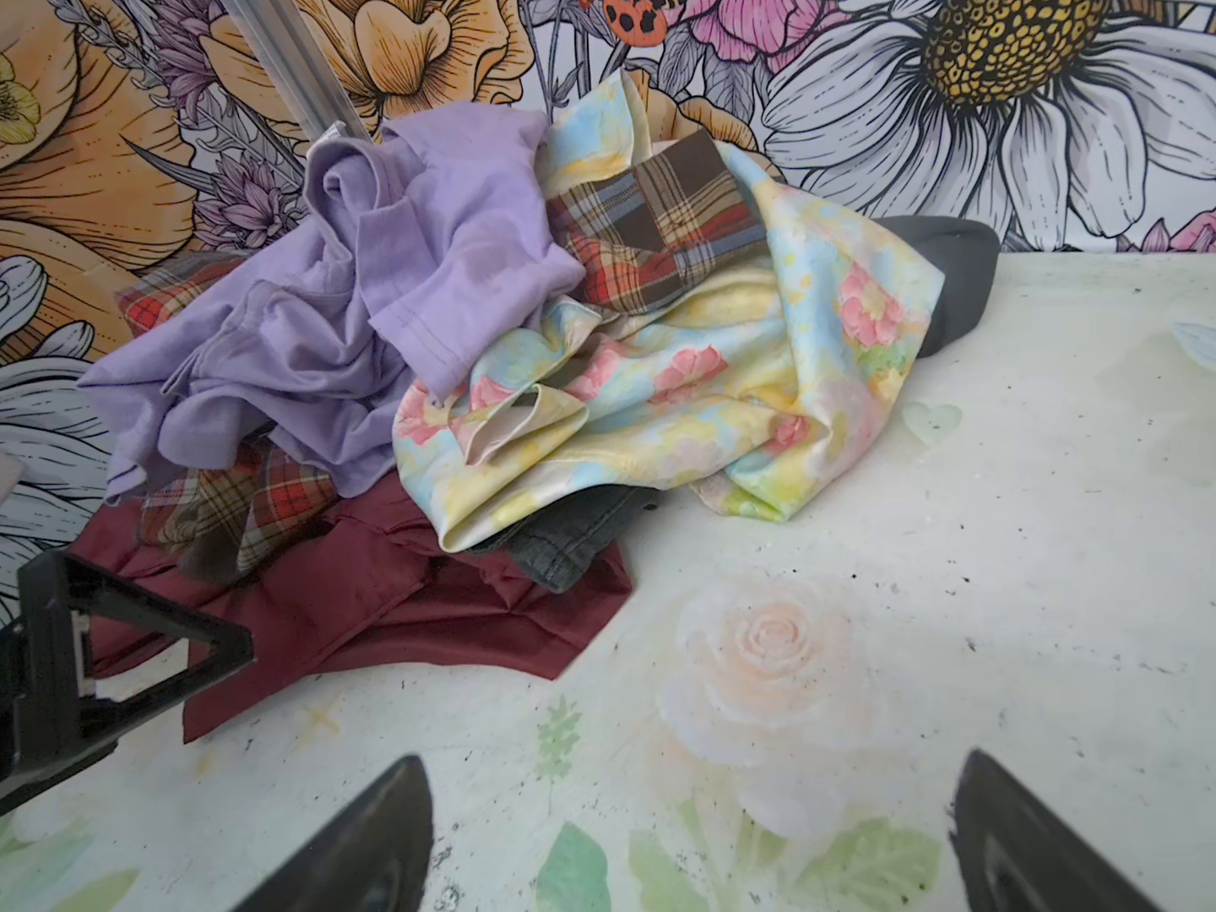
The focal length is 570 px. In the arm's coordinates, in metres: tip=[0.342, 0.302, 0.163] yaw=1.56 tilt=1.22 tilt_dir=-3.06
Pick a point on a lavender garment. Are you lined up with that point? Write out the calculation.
Lavender garment: at (384, 268)
Where the gripper would land if lowered vertically: (789, 908)
Error right in the picture ≈ -0.184 m
Error up in the picture ≈ 0.267 m
Picture right, in the arm's axes = (cos(yaw), sin(yaw)) = (cos(1.56), sin(1.56)) = (0.011, 1.000)
Picture up, in the arm's axes = (-sin(yaw), cos(yaw)) = (-1.000, 0.011)
Move = error right * picture right + error up * picture up = -0.184 * (0.011, 1.000) + 0.267 * (-1.000, 0.011) = (-0.269, -0.181) m
Target = tip + move = (0.342, 0.302) + (-0.269, -0.181) = (0.073, 0.121) m
Length of the move = sqrt((-0.269)^2 + (-0.181)^2) = 0.324 m
Lined up (within 0.02 m)? 0.324 >= 0.02, so no
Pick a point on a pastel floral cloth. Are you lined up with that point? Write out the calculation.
Pastel floral cloth: at (734, 394)
Where the gripper would land if lowered vertically: (789, 908)
Error right in the picture ≈ -0.001 m
Error up in the picture ≈ 0.213 m
Picture right, in the arm's axes = (cos(yaw), sin(yaw)) = (cos(1.56), sin(1.56)) = (0.011, 1.000)
Picture up, in the arm's axes = (-sin(yaw), cos(yaw)) = (-1.000, 0.011)
Move = error right * picture right + error up * picture up = -0.001 * (0.011, 1.000) + 0.213 * (-1.000, 0.011) = (-0.213, 0.001) m
Target = tip + move = (0.342, 0.302) + (-0.213, 0.001) = (0.129, 0.303) m
Length of the move = sqrt((-0.213)^2 + 0.001^2) = 0.213 m
Lined up (within 0.02 m)? 0.213 >= 0.02, so no
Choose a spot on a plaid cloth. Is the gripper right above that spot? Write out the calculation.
Plaid cloth: at (654, 225)
Where the gripper would land if lowered vertically: (789, 908)
Error right in the picture ≈ -0.037 m
Error up in the picture ≈ 0.319 m
Picture right, in the arm's axes = (cos(yaw), sin(yaw)) = (cos(1.56), sin(1.56)) = (0.011, 1.000)
Picture up, in the arm's axes = (-sin(yaw), cos(yaw)) = (-1.000, 0.011)
Move = error right * picture right + error up * picture up = -0.037 * (0.011, 1.000) + 0.319 * (-1.000, 0.011) = (-0.319, -0.033) m
Target = tip + move = (0.342, 0.302) + (-0.319, -0.033) = (0.023, 0.269) m
Length of the move = sqrt((-0.319)^2 + (-0.033)^2) = 0.321 m
Lined up (within 0.02 m)? 0.321 >= 0.02, so no
